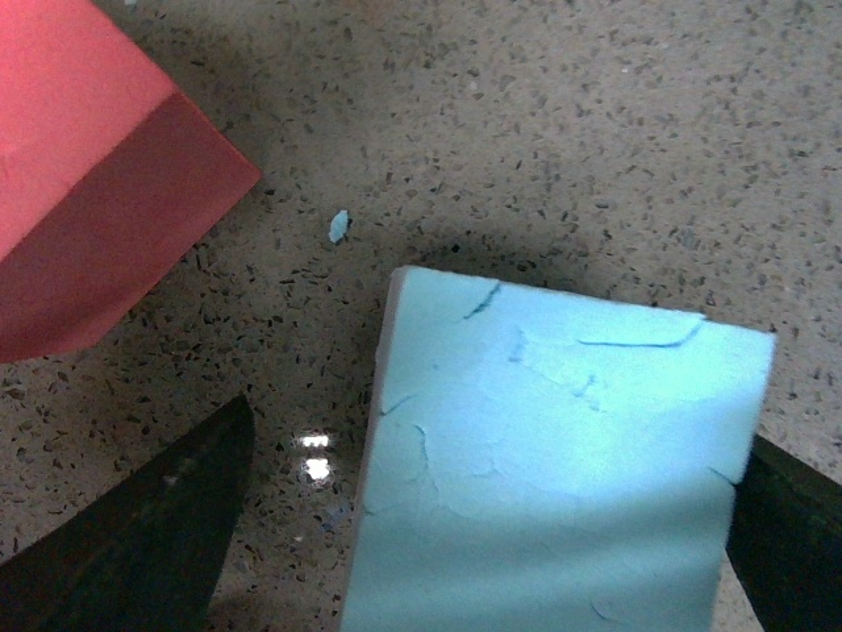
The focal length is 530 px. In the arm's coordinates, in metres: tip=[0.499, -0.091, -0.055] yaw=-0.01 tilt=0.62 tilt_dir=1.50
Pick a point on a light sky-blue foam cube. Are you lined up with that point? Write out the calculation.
Light sky-blue foam cube: pixel (553, 461)
Where the gripper would land if lowered straight down: (473, 419)
Error right in the picture ≈ 0.008 m
Error up in the picture ≈ -0.004 m
Picture right, in the arm's axes = (cos(yaw), sin(yaw)) = (cos(-0.01), sin(-0.01)) = (1.000, -0.010)
Picture up, in the arm's axes = (-sin(yaw), cos(yaw)) = (0.010, 1.000)
Move = error right × picture right + error up × picture up = 0.008 × (1.000, -0.010) + (-0.004) × (0.010, 1.000) = (0.008, -0.004) m
Goal = tip + move = (0.499, -0.091) + (0.008, -0.004) = (0.507, -0.095) m
Length of the move = √(0.008² + (-0.004)²) = 0.009 m
Lined up (within 0.02 m)? 0.009 < 0.02, so yes
